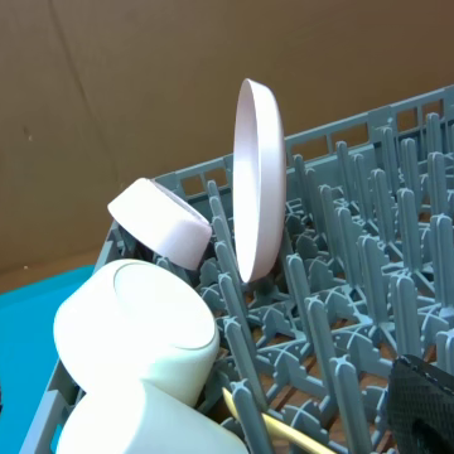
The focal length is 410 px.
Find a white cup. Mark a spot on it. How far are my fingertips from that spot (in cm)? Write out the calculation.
Where the fingertips would meet: pixel (190, 375), depth ≈ 9.5 cm
White cup: pixel (135, 332), depth ≈ 25.1 cm
Ahead = object depth - fingertip depth = 25.1 - 9.5 = 15.6 cm
Right of the fingertips ≈ -3.4 cm
Down from the fingertips ≈ 3.1 cm
Distance = √(ahead² + right² + down²) = √(15.6² + (-3.4)² + 3.1²) = 16.3 cm
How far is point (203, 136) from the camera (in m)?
0.582
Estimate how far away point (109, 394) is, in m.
0.200
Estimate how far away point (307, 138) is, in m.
0.521
